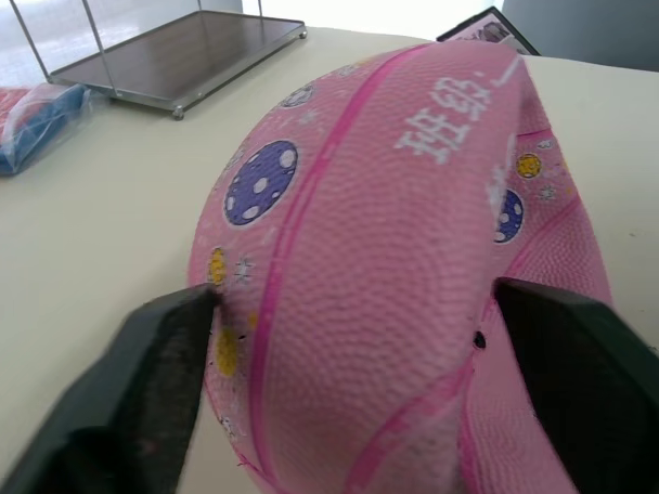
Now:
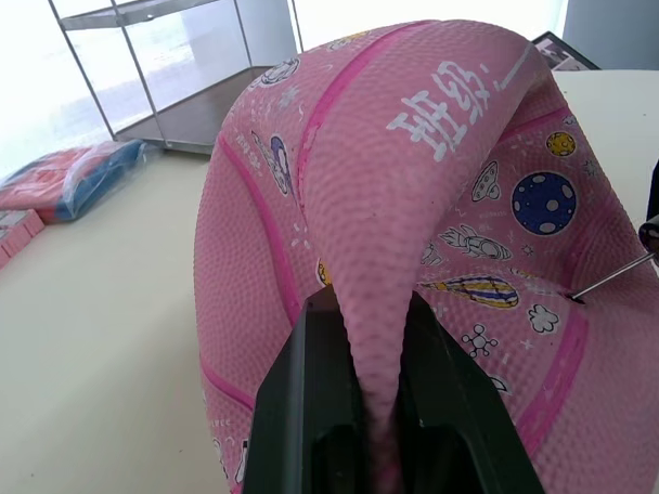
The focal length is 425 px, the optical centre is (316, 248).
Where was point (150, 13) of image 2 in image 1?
out of view
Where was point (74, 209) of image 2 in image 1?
[15, 163]
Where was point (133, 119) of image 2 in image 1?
[69, 59]
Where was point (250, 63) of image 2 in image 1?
[200, 6]
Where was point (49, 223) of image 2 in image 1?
out of view
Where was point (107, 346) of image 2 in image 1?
[86, 318]
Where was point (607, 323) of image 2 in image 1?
hidden
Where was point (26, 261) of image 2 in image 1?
out of view
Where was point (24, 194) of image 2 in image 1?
out of view
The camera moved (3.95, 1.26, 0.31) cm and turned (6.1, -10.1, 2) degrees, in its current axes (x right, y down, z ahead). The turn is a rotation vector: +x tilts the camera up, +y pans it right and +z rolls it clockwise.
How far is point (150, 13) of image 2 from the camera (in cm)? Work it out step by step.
Match in image 1: out of view, so can't triangulate
Estimated depth ≈ 44.7 cm
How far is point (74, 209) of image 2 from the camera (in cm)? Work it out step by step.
Match in image 1: (15, 163)
Lens distortion: small
Corrected for the turn = (15, 163) rotated by (-6.1, 10.1, -2) degrees = (117, 223)
Shift in x = 117 − 74 = 43 px
Pixels from centre = 117 − 316 = -199 px
Depth = (focal length × move right − pixels from centre × move ahead) ÷ shift = (425 × 3.95 − (-199) × 0.31) ÷ 43 = (1678.75 − (-61.69)) ÷ 43 = 1740.44 ÷ 43 = 40.5 cm
